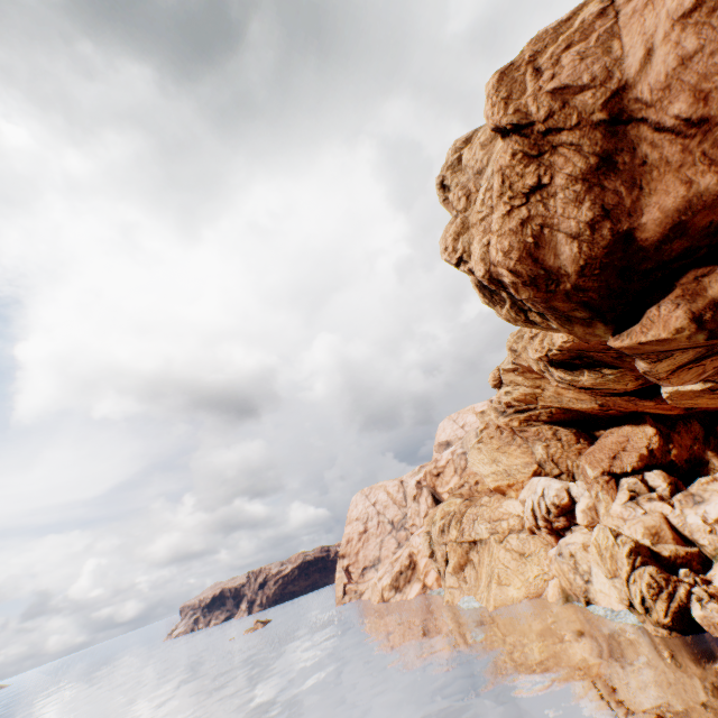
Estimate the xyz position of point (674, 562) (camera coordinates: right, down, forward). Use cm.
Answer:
(2881, 1858, 3275)

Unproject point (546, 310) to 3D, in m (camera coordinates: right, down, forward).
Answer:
(9.78, -2.54, 18.69)

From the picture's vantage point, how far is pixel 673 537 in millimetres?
34688

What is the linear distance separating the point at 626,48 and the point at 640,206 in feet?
18.2

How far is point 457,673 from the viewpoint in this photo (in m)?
36.1

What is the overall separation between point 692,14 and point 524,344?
39555 mm

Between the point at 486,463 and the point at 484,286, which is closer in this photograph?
the point at 484,286

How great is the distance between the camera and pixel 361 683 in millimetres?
41812

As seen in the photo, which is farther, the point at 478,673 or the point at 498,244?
the point at 478,673

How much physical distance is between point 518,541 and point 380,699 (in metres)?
31.7

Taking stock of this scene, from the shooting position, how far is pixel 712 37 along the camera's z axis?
1086cm

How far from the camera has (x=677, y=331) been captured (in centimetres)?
1403

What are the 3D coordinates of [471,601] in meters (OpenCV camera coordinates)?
(17.78, 38.31, 56.62)

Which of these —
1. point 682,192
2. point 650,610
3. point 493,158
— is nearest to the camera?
point 682,192

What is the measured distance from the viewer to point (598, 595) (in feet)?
130

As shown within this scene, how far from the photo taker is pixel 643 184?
13.4 meters

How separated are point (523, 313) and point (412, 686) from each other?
130 feet

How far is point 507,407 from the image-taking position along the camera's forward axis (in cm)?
5950

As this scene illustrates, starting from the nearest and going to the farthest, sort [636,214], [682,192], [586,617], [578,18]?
[682,192], [636,214], [578,18], [586,617]

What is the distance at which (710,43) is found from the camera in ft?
35.8

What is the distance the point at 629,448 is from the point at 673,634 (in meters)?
19.6

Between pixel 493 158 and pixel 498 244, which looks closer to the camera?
pixel 498 244

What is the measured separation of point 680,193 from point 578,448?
1937 inches
